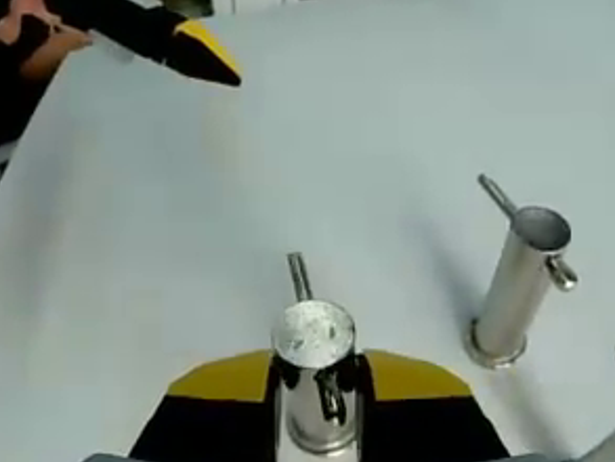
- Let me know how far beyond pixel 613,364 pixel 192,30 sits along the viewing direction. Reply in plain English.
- Approximately 74 mm.
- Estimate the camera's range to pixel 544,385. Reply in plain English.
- Maybe 143 mm.
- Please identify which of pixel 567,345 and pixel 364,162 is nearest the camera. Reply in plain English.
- Pixel 567,345.
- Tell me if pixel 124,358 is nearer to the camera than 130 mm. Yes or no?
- No
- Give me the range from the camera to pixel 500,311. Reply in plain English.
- 135 mm.
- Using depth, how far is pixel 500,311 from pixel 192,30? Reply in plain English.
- That's roughly 201 mm.
